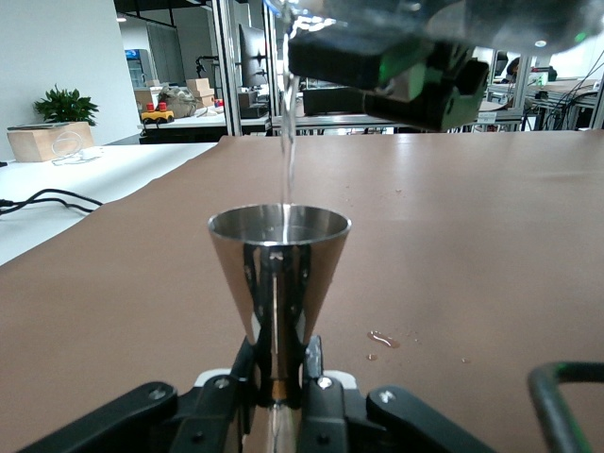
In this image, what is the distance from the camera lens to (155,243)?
50.4 centimetres

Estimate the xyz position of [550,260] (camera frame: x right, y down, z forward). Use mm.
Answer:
(278, 33, 411)

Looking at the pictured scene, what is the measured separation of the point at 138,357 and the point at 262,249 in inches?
10.04

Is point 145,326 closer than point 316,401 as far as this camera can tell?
No

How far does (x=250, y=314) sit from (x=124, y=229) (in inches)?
20.24

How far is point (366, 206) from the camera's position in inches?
23.71

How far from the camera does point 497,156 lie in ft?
2.88

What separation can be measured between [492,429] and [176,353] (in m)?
0.23

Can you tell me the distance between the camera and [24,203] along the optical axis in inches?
26.22

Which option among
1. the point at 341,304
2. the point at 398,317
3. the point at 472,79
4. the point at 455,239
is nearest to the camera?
the point at 472,79

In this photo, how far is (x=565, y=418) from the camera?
8.98 inches

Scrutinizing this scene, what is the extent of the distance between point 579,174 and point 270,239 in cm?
80.2

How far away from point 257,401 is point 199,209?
0.53 m

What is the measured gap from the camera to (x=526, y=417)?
231mm

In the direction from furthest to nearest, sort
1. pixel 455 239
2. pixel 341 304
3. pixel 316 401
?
pixel 455 239 → pixel 341 304 → pixel 316 401

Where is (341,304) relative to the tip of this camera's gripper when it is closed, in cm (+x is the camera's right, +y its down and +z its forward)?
(4.5, 0.9, 18.8)

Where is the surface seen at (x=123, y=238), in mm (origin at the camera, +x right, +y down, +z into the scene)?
(-261, 11, 524)

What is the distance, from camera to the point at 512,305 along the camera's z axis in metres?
0.34

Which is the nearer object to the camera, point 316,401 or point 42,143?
point 316,401

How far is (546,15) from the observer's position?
0.14 meters

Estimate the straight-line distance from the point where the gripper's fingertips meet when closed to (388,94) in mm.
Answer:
155

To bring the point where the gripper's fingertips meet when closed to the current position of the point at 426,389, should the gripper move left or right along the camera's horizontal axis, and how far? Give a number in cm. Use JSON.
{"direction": "right", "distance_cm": 9.5}

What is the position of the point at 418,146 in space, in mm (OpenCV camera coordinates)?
(317, -233, 1017)

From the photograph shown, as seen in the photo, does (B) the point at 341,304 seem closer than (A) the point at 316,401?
No

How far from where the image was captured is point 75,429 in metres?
0.09

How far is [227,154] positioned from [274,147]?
14.2 cm

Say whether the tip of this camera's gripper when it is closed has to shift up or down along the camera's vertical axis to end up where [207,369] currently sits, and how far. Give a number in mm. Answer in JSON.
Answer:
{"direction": "down", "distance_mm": 45}
